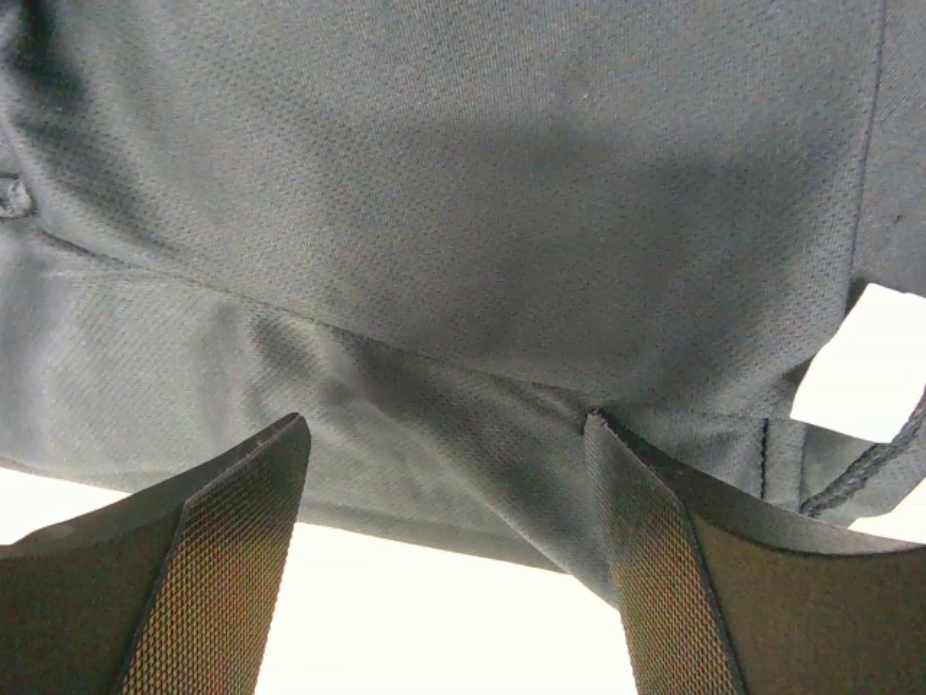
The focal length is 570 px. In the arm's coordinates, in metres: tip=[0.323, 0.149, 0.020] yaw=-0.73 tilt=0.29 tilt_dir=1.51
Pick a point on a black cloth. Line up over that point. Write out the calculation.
Black cloth: at (463, 190)
Spot straight below the gripper: (447, 413)
Offset right in the image: about 0.005 m
Offset up in the image: about 0.062 m
Image right, in the arm's axes = (cos(yaw), sin(yaw)) = (cos(-0.73), sin(-0.73)) = (0.745, -0.667)
Image up, in the arm's axes = (-sin(yaw), cos(yaw)) = (0.667, 0.745)
Move = offset right * image right + offset up * image up = 0.005 * (0.745, -0.667) + 0.062 * (0.667, 0.745) = (0.045, 0.043) m
New position = tip + move = (0.323, 0.149) + (0.045, 0.043) = (0.368, 0.192) m
Length of the move = sqrt(0.045^2 + 0.043^2) = 0.062 m
Already lined up (within 0.02 m)? 0.062 >= 0.02, so no
